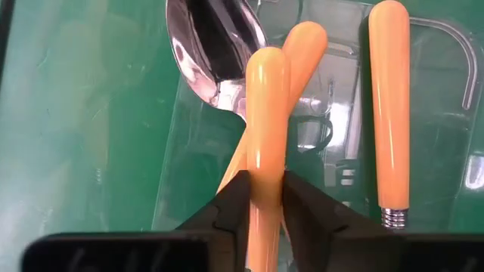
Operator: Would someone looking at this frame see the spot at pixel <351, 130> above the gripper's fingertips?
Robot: Yes.
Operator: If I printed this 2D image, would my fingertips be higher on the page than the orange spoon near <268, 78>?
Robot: No.
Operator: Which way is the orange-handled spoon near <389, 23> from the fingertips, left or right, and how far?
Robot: It's 5 centimeters to the right.
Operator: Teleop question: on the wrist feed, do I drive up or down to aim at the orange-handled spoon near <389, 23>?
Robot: Needs to go up.
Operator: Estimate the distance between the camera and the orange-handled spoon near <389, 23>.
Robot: I'd say 10 centimeters.
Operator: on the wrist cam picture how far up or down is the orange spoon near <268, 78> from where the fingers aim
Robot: Go 5 centimeters up.
